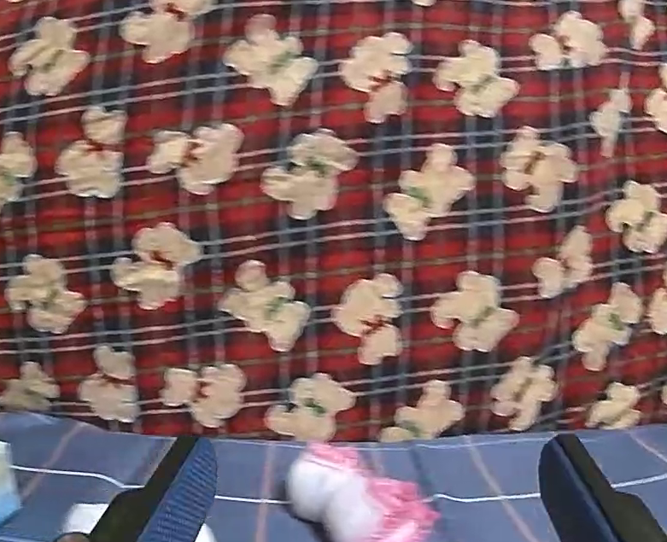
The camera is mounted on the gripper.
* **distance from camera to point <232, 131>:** 42 cm
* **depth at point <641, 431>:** 47 cm
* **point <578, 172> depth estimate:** 44 cm
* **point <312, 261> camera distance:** 45 cm
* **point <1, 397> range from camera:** 43 cm
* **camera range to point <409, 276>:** 46 cm
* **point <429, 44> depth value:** 43 cm
